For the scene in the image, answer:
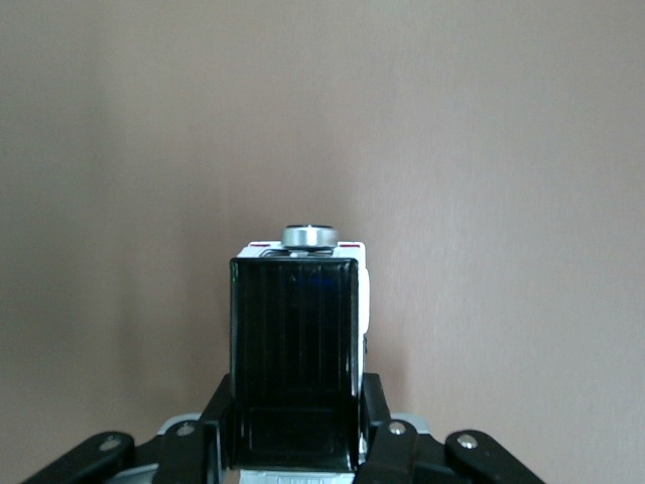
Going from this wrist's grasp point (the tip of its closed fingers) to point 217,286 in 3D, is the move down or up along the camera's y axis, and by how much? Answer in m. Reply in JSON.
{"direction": "up", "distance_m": 0.045}

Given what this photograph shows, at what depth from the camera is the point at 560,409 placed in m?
0.16

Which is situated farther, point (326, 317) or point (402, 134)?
point (402, 134)

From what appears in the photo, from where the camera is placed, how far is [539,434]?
16.3 centimetres

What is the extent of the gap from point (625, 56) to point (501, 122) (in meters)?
0.06

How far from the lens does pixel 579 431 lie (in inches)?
6.40

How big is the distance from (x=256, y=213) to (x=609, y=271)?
152mm

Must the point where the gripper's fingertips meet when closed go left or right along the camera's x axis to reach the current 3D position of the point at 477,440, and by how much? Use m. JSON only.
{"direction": "right", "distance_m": 0.052}

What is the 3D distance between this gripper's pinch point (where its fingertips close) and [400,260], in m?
0.07

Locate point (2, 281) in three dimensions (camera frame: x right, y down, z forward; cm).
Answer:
(-14.7, 1.6, 17.6)

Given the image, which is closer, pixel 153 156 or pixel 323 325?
pixel 323 325

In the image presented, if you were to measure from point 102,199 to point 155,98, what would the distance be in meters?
0.05

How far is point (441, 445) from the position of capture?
0.378 ft

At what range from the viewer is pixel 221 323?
0.17 meters

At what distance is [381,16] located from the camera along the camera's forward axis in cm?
17.0

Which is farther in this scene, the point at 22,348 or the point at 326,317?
the point at 22,348

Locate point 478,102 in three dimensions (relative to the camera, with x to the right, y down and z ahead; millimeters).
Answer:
(66, -62, 167)

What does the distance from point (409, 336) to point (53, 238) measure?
0.539ft

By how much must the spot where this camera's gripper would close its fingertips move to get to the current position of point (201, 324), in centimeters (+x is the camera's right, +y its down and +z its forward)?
(-4.4, -2.8, 0.7)

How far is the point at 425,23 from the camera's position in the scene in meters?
0.17

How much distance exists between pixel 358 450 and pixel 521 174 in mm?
127

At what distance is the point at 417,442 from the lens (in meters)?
0.11

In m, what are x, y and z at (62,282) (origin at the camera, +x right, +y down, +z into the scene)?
(-0.118, 0.016, 0.174)

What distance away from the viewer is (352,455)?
0.412ft
